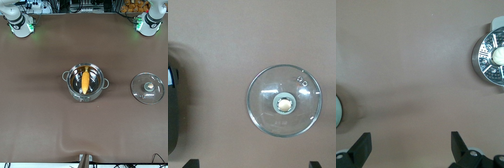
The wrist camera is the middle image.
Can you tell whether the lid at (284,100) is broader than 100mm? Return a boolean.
True
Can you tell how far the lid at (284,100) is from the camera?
~55.5cm.
